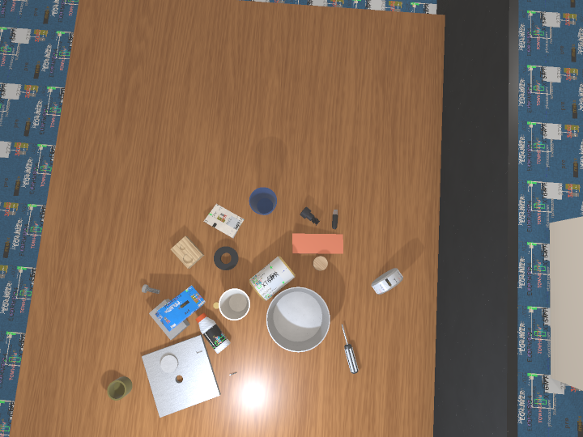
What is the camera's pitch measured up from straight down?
around 8 deg
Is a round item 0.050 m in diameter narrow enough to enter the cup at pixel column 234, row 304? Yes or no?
yes
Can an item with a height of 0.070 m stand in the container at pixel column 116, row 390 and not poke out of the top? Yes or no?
no
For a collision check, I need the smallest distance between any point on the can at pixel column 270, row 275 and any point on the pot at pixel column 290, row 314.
around 0.010 m
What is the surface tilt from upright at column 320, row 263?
around 90 deg
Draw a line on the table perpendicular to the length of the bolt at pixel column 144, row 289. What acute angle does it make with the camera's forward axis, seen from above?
around 13 deg
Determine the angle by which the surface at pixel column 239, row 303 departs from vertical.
around 90 deg
